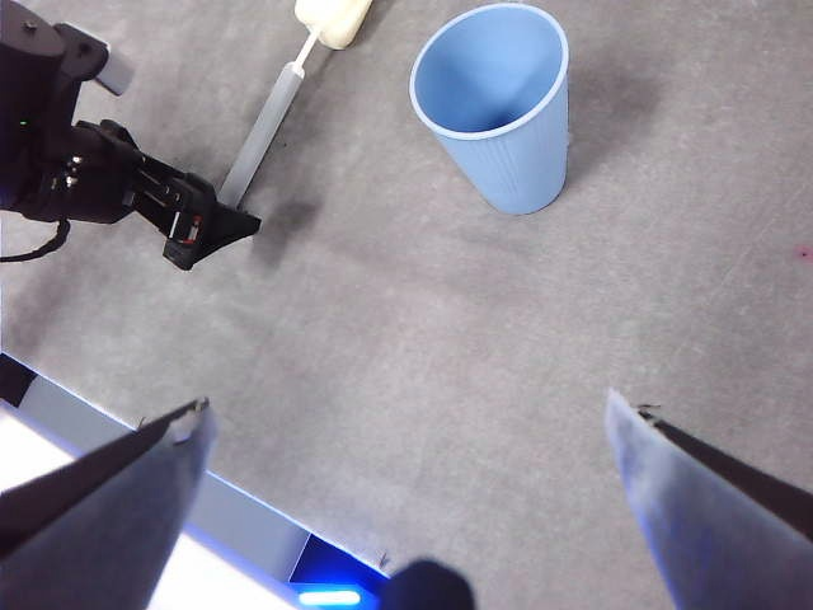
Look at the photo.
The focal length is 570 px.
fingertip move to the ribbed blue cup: 4.5 cm to the right / 7.5 cm up / 25.7 cm forward
